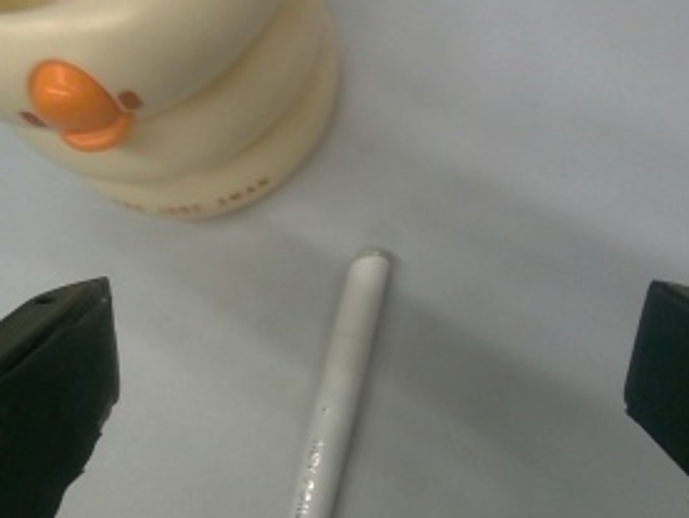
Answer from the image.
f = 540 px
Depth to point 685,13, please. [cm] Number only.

19.4

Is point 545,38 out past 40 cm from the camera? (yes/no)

no

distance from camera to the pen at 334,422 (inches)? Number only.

6.5

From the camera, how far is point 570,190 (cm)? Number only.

18.4

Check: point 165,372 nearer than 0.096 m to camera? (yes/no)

no

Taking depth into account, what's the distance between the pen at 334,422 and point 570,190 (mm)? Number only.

108

